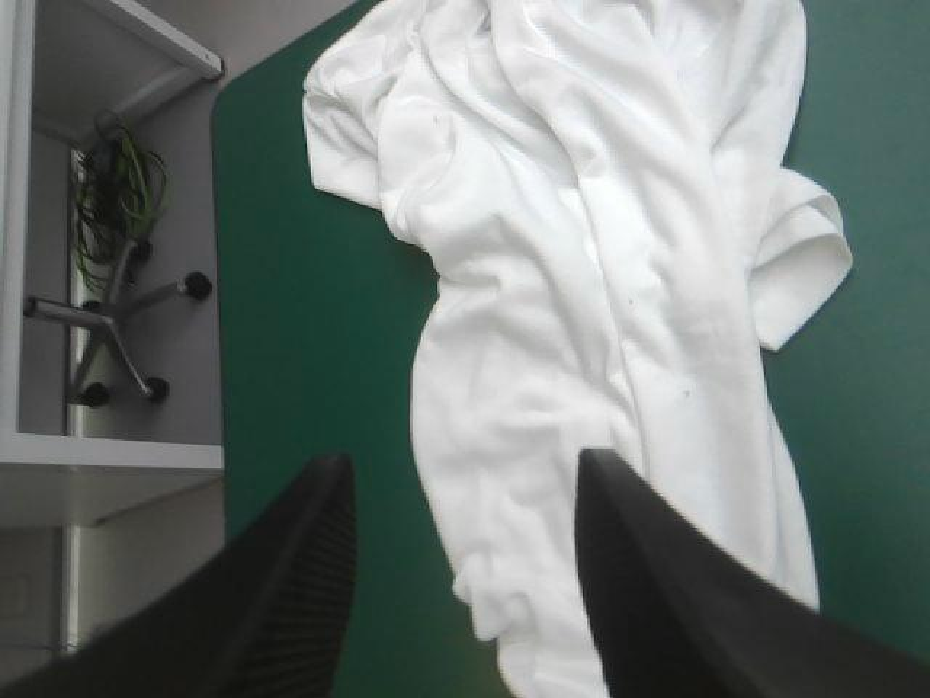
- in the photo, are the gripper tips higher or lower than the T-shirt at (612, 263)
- Lower
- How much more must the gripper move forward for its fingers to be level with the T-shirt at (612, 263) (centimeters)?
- 27.4 cm
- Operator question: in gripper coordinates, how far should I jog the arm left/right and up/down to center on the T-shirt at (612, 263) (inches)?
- Right 3.3 in, down 1.6 in
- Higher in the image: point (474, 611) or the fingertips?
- The fingertips
